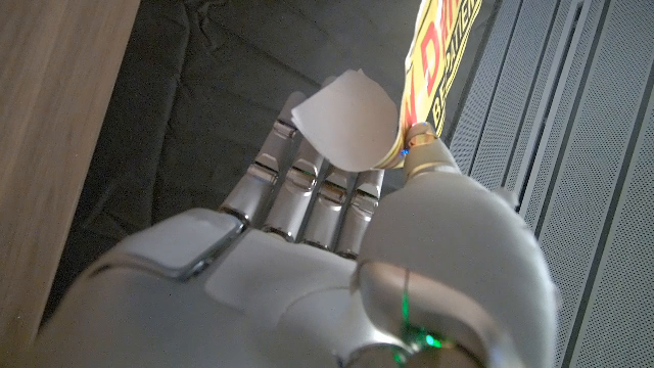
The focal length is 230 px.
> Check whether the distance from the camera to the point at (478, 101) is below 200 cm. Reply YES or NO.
YES.
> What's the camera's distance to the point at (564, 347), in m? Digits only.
0.925
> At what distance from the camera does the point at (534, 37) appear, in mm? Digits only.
1206
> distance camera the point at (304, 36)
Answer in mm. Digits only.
503
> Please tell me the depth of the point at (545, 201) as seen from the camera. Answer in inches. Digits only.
42.0
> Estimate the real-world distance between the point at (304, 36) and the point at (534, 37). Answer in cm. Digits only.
141.3
